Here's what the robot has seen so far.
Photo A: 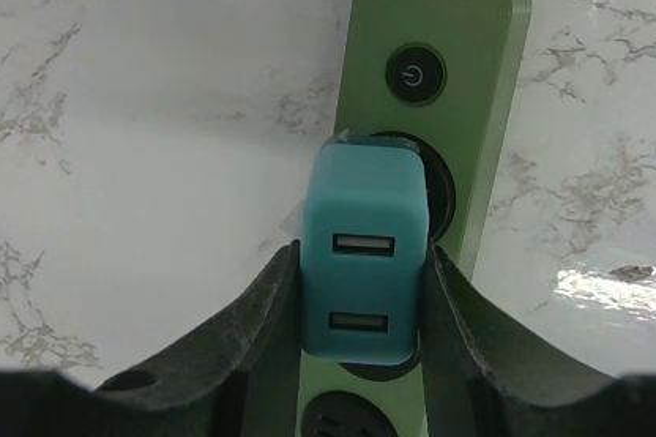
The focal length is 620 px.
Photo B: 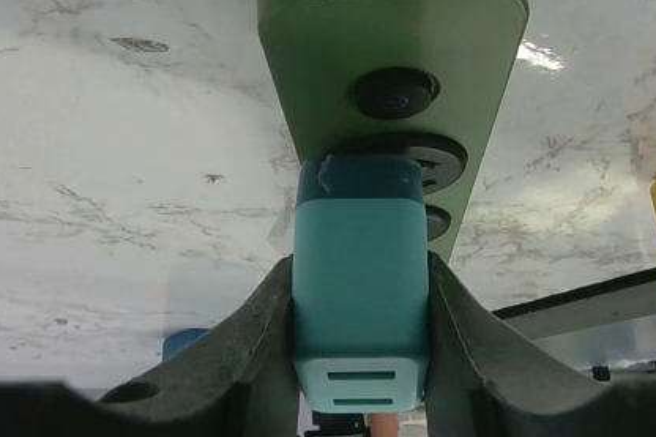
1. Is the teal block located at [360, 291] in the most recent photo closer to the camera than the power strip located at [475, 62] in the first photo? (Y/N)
Y
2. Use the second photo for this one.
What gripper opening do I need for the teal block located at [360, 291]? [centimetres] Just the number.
2.6
